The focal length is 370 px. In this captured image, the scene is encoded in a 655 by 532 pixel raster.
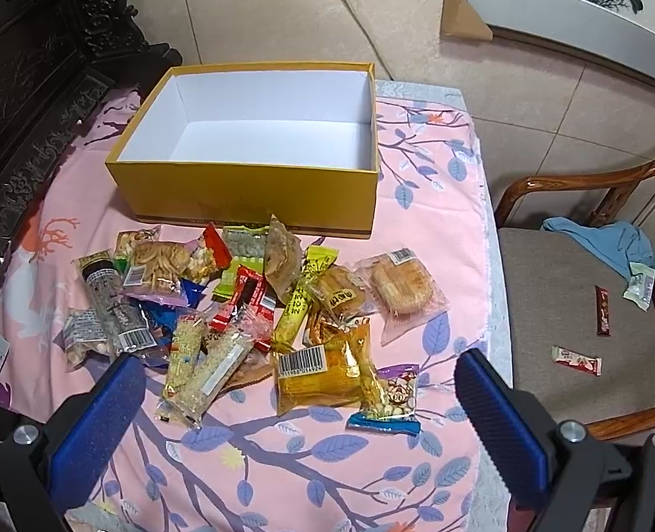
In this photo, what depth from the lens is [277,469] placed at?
1.082 ft

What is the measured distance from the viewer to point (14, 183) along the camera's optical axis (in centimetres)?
41.9

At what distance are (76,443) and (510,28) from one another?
28.91 inches

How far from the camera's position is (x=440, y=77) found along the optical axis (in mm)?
650

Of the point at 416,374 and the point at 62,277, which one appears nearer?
the point at 416,374

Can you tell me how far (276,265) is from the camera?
0.386m

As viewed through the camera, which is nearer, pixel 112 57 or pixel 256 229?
pixel 256 229

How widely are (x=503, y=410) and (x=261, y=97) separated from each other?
571 millimetres

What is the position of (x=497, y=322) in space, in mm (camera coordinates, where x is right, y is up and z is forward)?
(205, -69, 412)

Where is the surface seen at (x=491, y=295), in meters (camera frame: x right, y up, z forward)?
(0.203, -0.038, 0.430)

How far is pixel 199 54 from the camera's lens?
25.20 inches

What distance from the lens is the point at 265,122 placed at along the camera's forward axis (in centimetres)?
58.6

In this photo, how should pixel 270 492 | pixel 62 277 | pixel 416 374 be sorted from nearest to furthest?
pixel 270 492
pixel 416 374
pixel 62 277

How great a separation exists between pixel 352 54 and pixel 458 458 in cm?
67.4

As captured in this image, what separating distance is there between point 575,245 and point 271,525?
2.796 ft

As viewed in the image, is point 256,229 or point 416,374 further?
point 256,229

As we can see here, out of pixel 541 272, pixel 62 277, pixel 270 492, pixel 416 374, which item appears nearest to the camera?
pixel 270 492

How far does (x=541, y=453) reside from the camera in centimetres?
6.6

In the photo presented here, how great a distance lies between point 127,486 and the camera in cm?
30.6

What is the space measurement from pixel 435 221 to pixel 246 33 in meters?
0.497

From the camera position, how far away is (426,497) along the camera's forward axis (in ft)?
1.024

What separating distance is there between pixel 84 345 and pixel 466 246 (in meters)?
0.479

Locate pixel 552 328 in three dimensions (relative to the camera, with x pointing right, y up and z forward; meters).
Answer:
(0.461, -0.132, 0.657)
